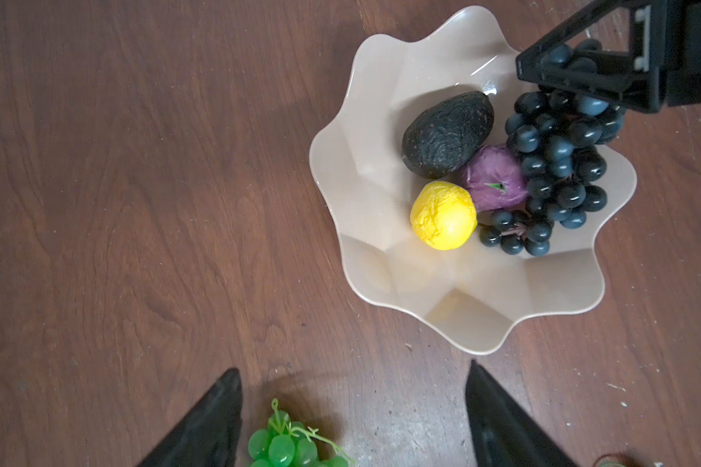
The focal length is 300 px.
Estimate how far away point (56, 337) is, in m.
0.26
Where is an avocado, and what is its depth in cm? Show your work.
Location: (448, 132)
Edges: (403, 160), (493, 112)
Size in the image = √((493 − 403)² + (160 − 112)²) = 102 px
Physical size ≈ 8.6 cm
Distance = focal length × physical size ÷ size in the image = 300 × 8.6 ÷ 102 = 25.3 cm
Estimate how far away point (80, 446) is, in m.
0.25
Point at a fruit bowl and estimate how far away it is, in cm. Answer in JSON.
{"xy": [472, 289], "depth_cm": 26.2}
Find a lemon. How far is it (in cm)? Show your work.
Location: (442, 211)
Edges: (416, 199), (472, 232)
Size in the image = √((472 − 416)² + (232 − 199)²) = 65 px
Physical size ≈ 5.2 cm
Distance = focal length × physical size ÷ size in the image = 300 × 5.2 ÷ 65 = 24.0 cm
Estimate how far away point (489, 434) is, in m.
0.08
